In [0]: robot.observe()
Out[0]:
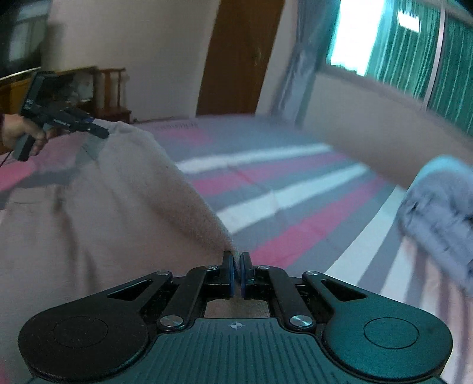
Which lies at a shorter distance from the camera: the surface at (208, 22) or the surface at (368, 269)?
The surface at (368, 269)

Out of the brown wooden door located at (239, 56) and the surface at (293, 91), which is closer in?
The surface at (293, 91)

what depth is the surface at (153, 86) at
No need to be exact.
177 cm

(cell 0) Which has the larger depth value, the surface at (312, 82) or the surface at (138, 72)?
The surface at (138, 72)

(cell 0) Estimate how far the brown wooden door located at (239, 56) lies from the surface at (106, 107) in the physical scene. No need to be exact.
123 cm

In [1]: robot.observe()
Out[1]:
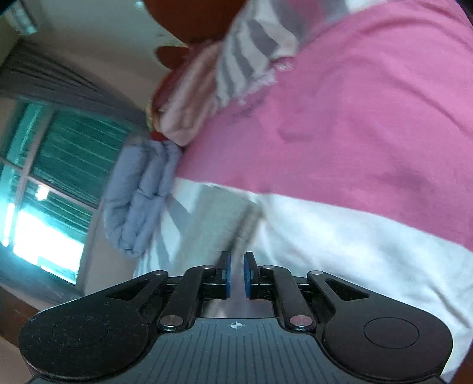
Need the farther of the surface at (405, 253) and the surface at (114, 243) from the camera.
The surface at (114, 243)

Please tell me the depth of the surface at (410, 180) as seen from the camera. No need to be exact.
8 cm

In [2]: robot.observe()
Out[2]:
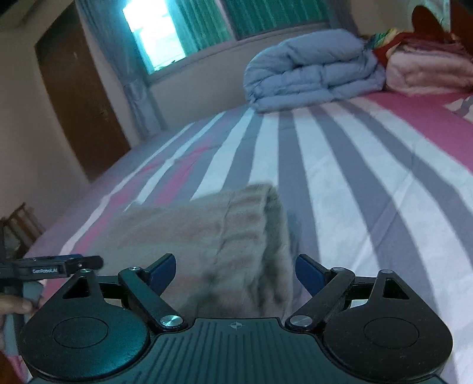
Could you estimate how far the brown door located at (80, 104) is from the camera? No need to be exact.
156 cm

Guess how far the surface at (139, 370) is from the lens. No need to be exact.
3 cm

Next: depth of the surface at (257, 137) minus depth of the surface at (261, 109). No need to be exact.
-21 cm

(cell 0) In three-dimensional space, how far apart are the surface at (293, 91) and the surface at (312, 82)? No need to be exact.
17 cm

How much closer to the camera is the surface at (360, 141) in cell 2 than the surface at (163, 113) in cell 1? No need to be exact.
46 cm

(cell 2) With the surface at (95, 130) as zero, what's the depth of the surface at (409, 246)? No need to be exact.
-156 cm

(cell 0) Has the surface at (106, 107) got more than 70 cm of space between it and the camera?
Yes

